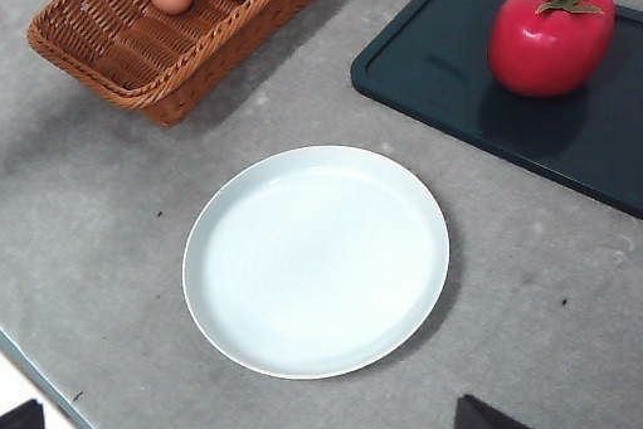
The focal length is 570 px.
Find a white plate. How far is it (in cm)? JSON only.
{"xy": [317, 254], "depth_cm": 40.8}
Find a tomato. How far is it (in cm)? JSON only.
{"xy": [551, 32], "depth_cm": 36.7}
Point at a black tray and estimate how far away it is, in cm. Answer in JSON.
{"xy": [423, 67], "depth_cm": 46.2}
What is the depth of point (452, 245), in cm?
38.8
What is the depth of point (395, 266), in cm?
38.7
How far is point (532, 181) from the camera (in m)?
0.394
